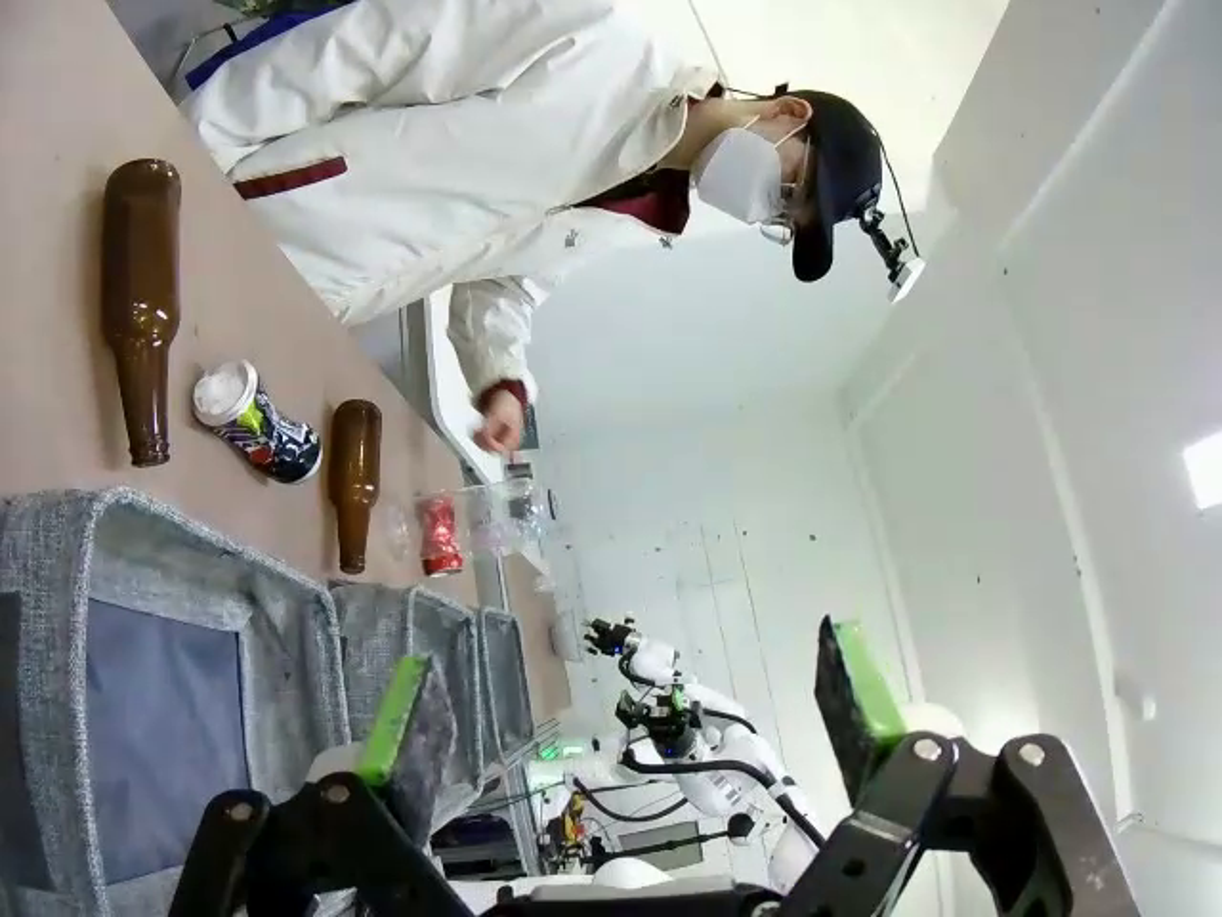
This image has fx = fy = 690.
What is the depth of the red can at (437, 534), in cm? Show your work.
Physical span: about 12.1 cm
Edges: (431, 496), (445, 575)
Span in the image = sqrt((445 - 431)^2 + (575 - 496)^2) = 80 px
Distance = focal length * physical span / span in the image = 690 * 12.1 / 80 = 104.4 cm
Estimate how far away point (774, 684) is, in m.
3.40
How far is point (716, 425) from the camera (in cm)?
393.7
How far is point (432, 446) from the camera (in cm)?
113.4
